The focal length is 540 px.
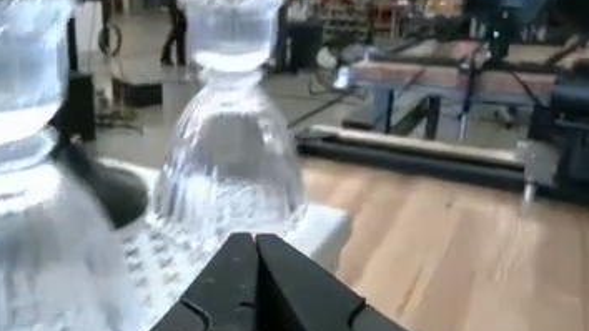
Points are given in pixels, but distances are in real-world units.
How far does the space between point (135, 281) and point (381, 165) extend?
0.647 meters

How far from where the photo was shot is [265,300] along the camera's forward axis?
89 millimetres

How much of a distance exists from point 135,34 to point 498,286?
5.004 m

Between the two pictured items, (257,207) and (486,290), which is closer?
(257,207)

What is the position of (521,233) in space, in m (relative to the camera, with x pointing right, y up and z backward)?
(0.233, -0.072, -0.605)

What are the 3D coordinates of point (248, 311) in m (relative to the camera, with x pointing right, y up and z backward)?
(-0.006, -0.020, -0.072)

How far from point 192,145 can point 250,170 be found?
0.024m

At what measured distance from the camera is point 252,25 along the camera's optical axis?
19.9 centimetres

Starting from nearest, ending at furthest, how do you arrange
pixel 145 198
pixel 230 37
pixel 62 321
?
pixel 62 321, pixel 230 37, pixel 145 198

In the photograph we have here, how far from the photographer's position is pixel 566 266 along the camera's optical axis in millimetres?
541

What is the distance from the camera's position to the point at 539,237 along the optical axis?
1.977ft

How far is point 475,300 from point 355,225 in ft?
0.527

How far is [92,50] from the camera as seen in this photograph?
4836 millimetres

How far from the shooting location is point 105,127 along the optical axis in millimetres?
4239

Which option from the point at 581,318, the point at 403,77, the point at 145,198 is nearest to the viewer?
the point at 145,198

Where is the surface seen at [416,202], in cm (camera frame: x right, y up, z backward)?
(14.3, -4.4, -67.7)

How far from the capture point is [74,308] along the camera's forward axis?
15.9 centimetres

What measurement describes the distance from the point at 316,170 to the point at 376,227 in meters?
0.186

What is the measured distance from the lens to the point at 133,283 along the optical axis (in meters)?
0.177

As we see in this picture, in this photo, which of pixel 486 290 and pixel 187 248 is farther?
pixel 486 290

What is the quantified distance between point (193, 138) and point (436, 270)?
14.68 inches

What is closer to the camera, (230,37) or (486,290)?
(230,37)

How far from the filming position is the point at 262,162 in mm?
207
